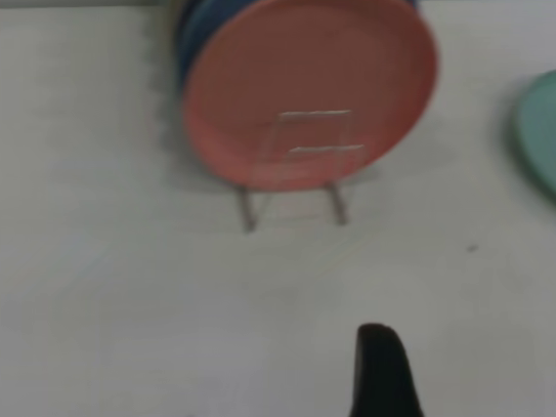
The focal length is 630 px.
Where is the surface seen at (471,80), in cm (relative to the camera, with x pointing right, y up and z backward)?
(20.8, 13.8, -68.5)

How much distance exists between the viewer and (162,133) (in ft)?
1.878

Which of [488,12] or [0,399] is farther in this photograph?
[488,12]

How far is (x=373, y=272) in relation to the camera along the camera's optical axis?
0.521 metres

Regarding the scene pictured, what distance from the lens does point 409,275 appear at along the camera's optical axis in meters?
0.526

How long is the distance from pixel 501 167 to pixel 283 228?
0.234 m

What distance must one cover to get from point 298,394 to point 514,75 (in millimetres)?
450

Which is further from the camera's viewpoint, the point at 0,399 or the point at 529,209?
the point at 529,209

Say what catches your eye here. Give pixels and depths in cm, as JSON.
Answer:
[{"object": "rack", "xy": [295, 168], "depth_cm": 52.7}]

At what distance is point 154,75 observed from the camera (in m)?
0.614

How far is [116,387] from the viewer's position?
42.9cm

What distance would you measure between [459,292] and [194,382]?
231 mm

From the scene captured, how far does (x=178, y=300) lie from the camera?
475 millimetres

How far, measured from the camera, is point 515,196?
1.953 ft

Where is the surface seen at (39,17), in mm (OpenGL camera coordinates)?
(-239, 191, -638)

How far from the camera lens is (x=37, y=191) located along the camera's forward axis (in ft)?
1.685

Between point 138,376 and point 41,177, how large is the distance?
194mm
